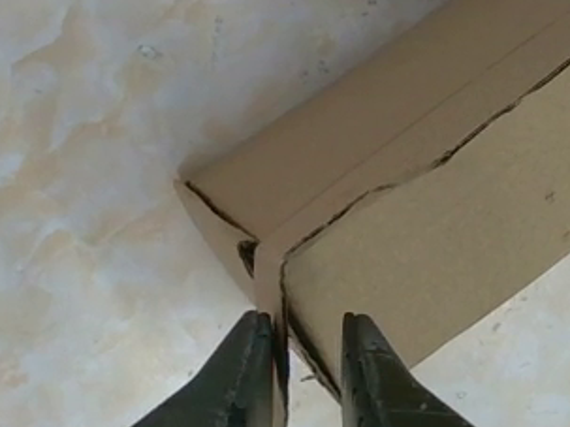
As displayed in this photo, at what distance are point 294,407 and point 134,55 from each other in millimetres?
131

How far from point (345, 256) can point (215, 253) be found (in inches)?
3.81

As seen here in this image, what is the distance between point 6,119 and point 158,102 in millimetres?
47

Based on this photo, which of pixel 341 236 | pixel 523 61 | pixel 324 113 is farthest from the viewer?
pixel 324 113

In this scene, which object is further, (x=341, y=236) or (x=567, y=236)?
(x=567, y=236)

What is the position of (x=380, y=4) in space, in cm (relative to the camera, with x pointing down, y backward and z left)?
(-7.1, -27.8, -3.3)

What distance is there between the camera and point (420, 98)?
0.695ft

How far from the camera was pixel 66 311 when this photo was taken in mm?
265

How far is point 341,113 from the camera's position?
0.238 metres

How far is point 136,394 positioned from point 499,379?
13.3 cm

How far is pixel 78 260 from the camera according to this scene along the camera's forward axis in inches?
10.39

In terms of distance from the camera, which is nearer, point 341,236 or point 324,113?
point 341,236

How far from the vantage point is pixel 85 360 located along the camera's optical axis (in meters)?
0.268

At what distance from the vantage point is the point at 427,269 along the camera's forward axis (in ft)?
0.609

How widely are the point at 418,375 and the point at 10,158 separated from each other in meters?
0.159

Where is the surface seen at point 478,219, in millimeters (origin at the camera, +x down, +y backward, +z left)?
(1, -187, -45)

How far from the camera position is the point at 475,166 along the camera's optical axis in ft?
0.600

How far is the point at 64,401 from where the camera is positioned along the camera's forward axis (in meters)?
0.267

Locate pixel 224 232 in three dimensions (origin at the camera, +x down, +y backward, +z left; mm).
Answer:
(5, -214, 16)

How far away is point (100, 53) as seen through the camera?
0.853 feet

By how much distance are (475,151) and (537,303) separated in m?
0.139

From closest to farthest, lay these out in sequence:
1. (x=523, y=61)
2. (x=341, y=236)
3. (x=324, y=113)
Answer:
(x=341, y=236)
(x=523, y=61)
(x=324, y=113)

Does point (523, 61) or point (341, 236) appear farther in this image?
point (523, 61)
